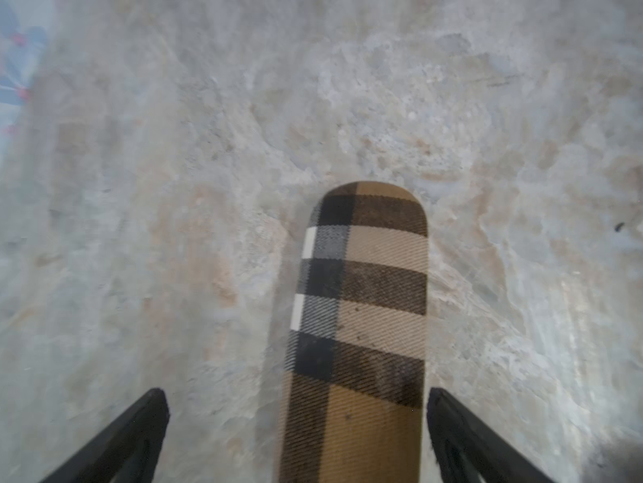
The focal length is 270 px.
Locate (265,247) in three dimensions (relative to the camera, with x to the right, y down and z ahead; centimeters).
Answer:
(-3.8, 0.4, 17.5)

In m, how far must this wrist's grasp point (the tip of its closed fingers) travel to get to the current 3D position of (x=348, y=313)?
0.038

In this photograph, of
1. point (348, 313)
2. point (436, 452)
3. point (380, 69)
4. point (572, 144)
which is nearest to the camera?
point (436, 452)

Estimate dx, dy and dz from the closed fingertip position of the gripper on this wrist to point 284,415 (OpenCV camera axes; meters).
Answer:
(-0.008, 0.020, 0.024)

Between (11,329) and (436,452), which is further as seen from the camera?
(11,329)

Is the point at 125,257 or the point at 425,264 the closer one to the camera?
the point at 425,264

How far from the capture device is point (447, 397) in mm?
87

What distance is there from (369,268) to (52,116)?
13.98 inches

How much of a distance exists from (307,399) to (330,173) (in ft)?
0.405

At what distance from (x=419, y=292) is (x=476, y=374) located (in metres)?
0.055

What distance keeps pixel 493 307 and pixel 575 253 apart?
0.045 meters

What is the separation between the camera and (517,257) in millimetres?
146

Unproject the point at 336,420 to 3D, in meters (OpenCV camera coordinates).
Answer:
(0.005, 0.068, 0.109)

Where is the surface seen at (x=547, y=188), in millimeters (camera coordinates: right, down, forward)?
(117, -26, 152)

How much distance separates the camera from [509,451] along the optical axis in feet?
0.212

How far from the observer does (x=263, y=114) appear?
0.663 ft

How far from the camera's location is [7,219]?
0.234 metres

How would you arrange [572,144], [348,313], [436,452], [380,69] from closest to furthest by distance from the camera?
[436,452] < [348,313] < [572,144] < [380,69]

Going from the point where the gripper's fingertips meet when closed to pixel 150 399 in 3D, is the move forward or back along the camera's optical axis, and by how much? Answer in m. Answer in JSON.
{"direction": "back", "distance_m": 0.017}

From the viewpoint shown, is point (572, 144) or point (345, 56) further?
point (345, 56)

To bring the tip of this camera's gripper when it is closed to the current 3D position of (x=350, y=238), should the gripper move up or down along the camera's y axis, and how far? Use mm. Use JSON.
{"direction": "up", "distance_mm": 53}

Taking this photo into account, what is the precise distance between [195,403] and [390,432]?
0.119m

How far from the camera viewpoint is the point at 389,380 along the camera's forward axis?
0.352ft

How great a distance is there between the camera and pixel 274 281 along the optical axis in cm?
16.8

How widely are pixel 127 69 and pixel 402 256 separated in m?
0.306

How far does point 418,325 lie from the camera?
0.114 meters

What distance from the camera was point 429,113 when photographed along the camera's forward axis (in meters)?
0.176
